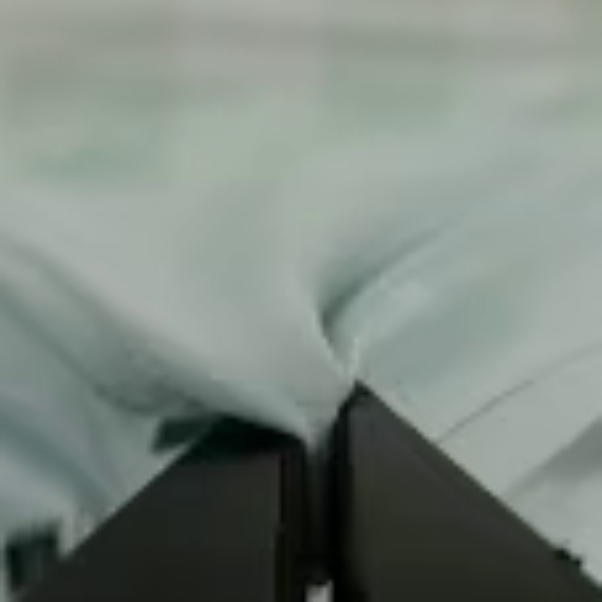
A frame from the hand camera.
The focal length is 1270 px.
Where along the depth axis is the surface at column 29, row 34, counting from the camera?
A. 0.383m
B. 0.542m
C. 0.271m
C.
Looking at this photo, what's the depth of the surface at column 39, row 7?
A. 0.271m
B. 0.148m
A.
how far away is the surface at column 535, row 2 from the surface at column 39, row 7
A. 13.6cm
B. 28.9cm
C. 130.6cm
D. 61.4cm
A.
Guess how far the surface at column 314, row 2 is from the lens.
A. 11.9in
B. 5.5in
A.
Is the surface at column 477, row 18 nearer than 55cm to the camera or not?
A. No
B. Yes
B.
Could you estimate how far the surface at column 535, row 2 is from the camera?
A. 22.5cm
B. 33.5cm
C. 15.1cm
B.
